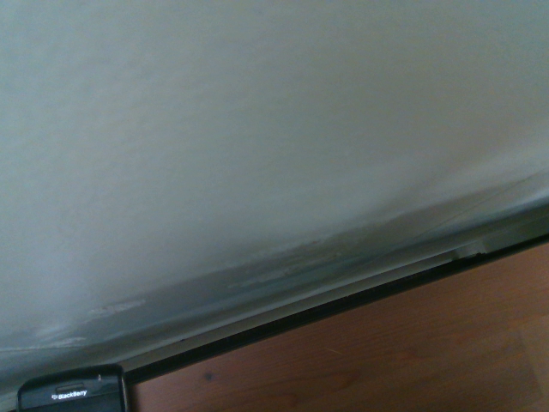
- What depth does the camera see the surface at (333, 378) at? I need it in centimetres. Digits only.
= 28.2
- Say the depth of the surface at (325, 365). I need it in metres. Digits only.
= 0.283
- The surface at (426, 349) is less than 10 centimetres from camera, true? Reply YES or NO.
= NO
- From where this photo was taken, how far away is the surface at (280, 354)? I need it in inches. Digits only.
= 11.1
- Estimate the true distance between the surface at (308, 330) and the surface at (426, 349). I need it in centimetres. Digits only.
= 6.7
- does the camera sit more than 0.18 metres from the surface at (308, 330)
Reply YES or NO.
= YES
